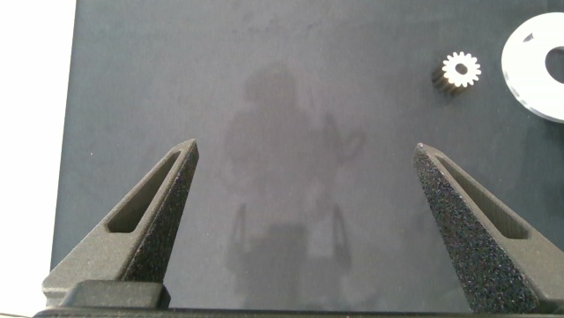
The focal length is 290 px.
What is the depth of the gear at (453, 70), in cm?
31.5
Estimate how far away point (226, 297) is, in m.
0.30
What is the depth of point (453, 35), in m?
0.35
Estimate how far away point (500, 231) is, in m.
0.09
